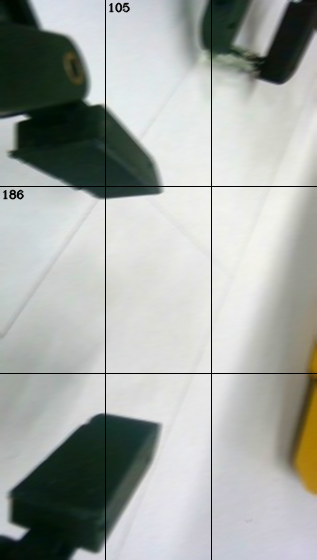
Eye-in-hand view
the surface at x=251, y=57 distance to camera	0.187 m
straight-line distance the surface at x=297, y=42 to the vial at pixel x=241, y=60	0.035 m
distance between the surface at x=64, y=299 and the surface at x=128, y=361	0.043 m
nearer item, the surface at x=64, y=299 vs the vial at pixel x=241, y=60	The surface at x=64, y=299
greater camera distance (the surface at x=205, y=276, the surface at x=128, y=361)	The surface at x=205, y=276
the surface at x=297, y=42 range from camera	0.177 m
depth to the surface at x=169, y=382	0.150 m
